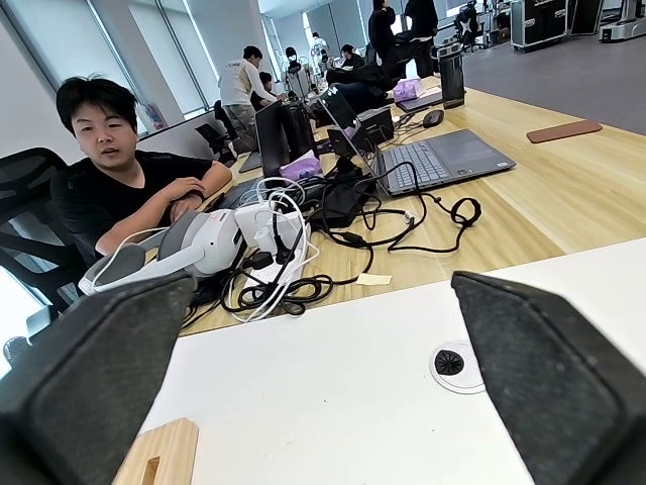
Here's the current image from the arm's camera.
**Question:** From the camera's point of view, is the laptop at (444, 161) or the spot at (640, 183) farther away? Use a full sentence.
**Answer:** Between the spot at (640, 183) and the laptop at (444, 161), the one lying at greater depth is the laptop at (444, 161).

**Question:** Give me the depth of the spot at (250, 404). Tell me briefly.
**Answer:** The spot at (250, 404) sits 33.0 centimeters from the camera.

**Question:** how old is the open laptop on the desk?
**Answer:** can't tell from the photo

**Question:** Please estimate how far the wooden desk at (565, 193) lies from the laptop at (444, 161). Use a full sentence.
**Answer:** Measured in 3D, the distance from the wooden desk at (565, 193) to the laptop at (444, 161) is 27.6 centimeters.

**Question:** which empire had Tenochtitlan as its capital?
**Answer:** the Aztec Empire

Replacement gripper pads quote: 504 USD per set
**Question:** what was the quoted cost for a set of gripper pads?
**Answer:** 504 USD

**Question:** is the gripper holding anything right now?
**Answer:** no, it's empty

**Question:** Let me know how far beyond the spot at (416, 397) the wooden desk at (565, 193) sits along the viewing direction. Use a full sentence.
**Answer:** Compared with the spot at (416, 397), the wooden desk at (565, 193) is farther from the lens by 20.2 centimeters.

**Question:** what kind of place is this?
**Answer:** a shared office or lab workspace

